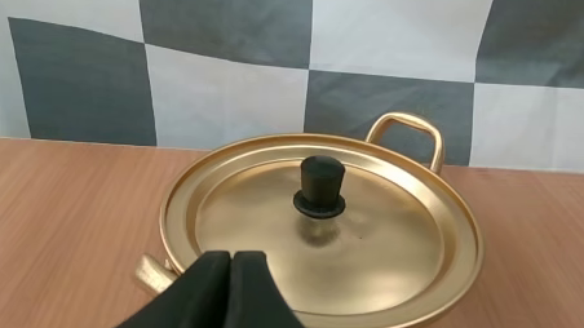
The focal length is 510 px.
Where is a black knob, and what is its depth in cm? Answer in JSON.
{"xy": [321, 200], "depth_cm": 26.1}
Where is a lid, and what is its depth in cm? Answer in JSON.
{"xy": [372, 246], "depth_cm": 24.9}
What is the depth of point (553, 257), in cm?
36.3
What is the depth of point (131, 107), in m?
0.511
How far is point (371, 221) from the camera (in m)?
0.266
